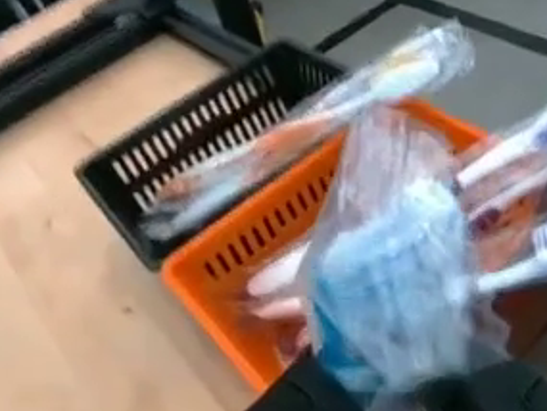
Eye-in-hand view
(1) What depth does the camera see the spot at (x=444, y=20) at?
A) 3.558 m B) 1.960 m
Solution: B
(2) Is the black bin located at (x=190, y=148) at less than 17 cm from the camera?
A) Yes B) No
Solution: B
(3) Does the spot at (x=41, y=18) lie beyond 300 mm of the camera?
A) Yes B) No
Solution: A
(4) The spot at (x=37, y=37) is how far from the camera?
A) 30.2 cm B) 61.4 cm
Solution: B
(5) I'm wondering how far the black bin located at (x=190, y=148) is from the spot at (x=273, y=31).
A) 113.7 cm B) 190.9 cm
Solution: B
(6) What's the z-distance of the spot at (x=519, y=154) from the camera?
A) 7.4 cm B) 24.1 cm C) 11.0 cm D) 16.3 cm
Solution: B
